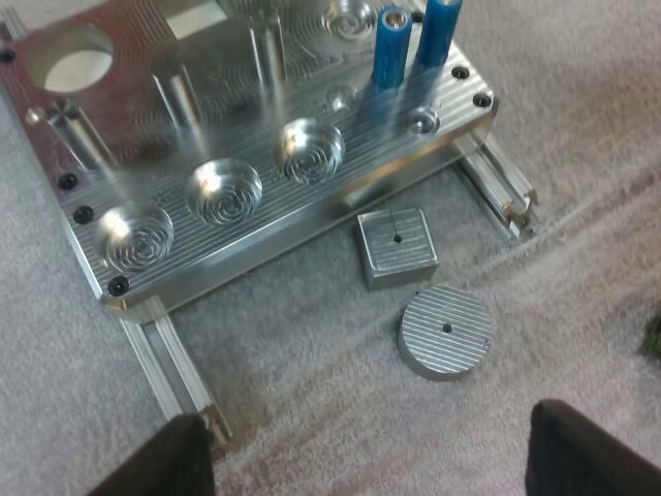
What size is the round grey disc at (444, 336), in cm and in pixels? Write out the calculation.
Actual size: about 5.2 cm
Opposite edges: (430, 379), (460, 290)
Size in the image = sqrt((460 - 430)^2 + (379 - 290)^2) = 94 px
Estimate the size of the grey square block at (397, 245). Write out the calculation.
Actual size: about 4.2 cm
Opposite edges: (392, 212), (404, 283)
Size in the image = sqrt((404 - 392)^2 + (283 - 212)^2) = 72 px
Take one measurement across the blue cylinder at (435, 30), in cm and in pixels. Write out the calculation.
Actual size: about 1.7 cm
Opposite edges: (422, 27), (452, 35)
Size in the image = sqrt((452 - 422)^2 + (35 - 27)^2) = 31 px
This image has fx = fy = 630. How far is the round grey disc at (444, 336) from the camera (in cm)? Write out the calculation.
Depth = focal length * actual size / size in the image = 630 * 5.2 / 94 = 34.9 cm
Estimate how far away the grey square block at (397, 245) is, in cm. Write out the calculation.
Depth = focal length * actual size / size in the image = 630 * 4.2 / 72 = 36.8 cm
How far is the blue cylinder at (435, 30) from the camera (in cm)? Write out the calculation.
Depth = focal length * actual size / size in the image = 630 * 1.7 / 31 = 34.5 cm
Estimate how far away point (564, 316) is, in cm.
37.4
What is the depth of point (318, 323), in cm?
37.0
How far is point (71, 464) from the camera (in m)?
0.341
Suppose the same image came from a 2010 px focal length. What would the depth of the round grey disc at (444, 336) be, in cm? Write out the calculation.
Depth = focal length * actual size / size in the image = 2010 * 5.2 / 94 = 111.2 cm
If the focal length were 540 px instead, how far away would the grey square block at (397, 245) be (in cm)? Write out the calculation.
Depth = focal length * actual size / size in the image = 540 * 4.2 / 72 = 31.5 cm
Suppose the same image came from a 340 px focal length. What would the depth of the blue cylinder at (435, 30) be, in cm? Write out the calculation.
Depth = focal length * actual size / size in the image = 340 * 1.7 / 31 = 18.6 cm
